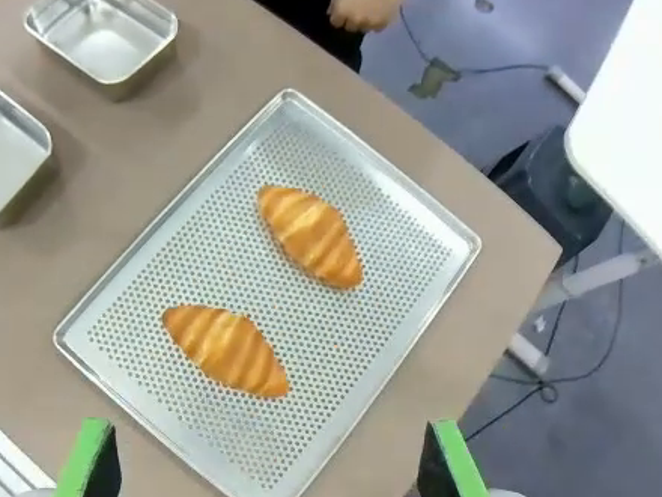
Between the bread at (218, 339) and the perforated tray at (208, 252), which one has the shorter length in reality? The bread
Left or right: in which direction does the bread at (218, 339) need to move to be horizontally centred, with the camera kept still? Right
In the displayed image, does the bread at (218, 339) lie down or up relative to the perforated tray at (208, 252)? Down
Is it left or right that the perforated tray at (208, 252) needs to move in order to be horizontally centred in the image? Right
